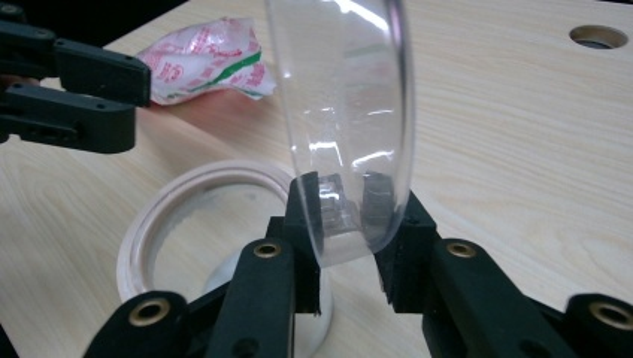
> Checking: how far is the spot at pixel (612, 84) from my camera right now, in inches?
Roughly 11.3 inches.
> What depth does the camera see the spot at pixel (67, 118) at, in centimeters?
12.5 centimeters or so.
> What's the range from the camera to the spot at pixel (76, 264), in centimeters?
It's 23.8 centimeters away.
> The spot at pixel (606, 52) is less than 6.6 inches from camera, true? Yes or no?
No.
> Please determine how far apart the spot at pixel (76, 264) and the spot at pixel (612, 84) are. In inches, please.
Around 18.4 inches.
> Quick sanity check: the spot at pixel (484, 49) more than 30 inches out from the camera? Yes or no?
No.
